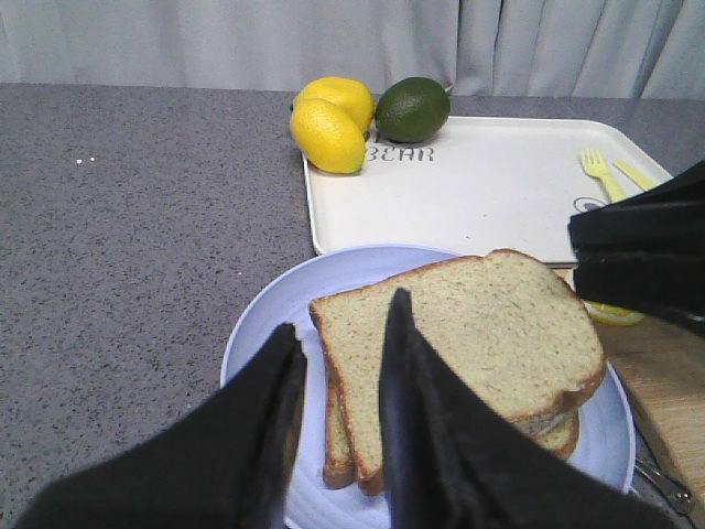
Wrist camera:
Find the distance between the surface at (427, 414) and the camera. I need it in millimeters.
81 mm.
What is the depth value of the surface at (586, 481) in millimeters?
66 mm.
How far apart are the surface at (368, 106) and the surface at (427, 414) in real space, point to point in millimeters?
495 mm.
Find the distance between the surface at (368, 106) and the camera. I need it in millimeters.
549 mm.
